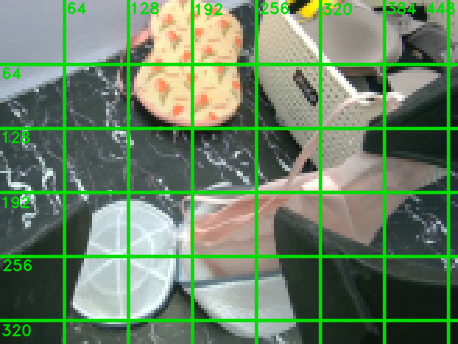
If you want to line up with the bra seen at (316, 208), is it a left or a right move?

Right

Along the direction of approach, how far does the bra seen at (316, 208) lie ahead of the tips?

0.9 inches

